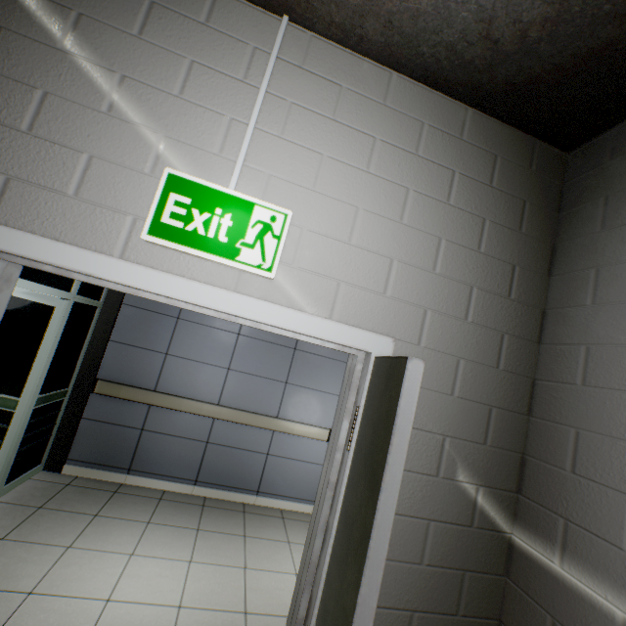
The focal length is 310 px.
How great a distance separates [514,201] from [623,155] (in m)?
0.42

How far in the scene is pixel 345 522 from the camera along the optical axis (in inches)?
41.5

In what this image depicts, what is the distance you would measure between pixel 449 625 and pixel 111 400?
4049mm

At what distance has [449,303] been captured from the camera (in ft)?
4.50

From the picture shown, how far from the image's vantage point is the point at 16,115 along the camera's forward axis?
1.06 meters

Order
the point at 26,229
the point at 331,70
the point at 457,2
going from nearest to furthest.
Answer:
1. the point at 26,229
2. the point at 457,2
3. the point at 331,70

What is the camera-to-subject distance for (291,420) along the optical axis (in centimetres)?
438

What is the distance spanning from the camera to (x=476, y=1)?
1.10 m

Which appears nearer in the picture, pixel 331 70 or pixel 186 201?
pixel 186 201

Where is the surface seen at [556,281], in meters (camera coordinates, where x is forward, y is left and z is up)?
(1.47, -1.14, 0.15)

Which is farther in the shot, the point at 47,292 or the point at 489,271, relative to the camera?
the point at 47,292

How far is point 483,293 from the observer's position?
1.42 meters

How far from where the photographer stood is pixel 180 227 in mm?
1116

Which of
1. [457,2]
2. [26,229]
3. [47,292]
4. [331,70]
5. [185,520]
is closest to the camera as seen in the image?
[26,229]

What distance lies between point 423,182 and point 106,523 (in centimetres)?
397

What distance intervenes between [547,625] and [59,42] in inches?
107

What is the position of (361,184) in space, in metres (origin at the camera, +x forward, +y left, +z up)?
(1.33, -0.21, 0.55)

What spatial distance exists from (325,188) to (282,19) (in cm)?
74

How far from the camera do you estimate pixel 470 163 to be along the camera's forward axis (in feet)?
4.81

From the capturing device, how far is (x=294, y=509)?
4254 mm

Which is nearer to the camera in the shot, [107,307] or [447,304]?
[447,304]

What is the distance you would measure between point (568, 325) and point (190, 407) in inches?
157

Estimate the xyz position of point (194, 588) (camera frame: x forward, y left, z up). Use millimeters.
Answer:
(2541, 965, -2235)
